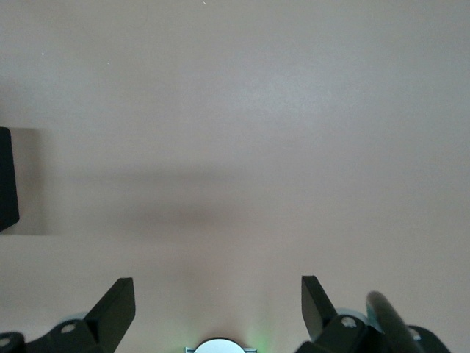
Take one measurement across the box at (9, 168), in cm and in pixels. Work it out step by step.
Actual size ~ 21.9 cm
Opposite edges: (9, 130), (9, 226)
Size in pixels = 226 - 130 = 96 px
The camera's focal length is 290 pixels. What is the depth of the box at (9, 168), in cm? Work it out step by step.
Distance = focal length * actual size / size in pixels = 290 * 21.9 / 96 = 66.2 cm
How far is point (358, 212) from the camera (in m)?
0.667
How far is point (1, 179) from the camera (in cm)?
60.9
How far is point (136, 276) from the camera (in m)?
0.699
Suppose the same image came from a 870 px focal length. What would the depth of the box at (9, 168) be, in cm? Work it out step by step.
Distance = focal length * actual size / size in pixels = 870 * 21.9 / 96 = 198.5 cm
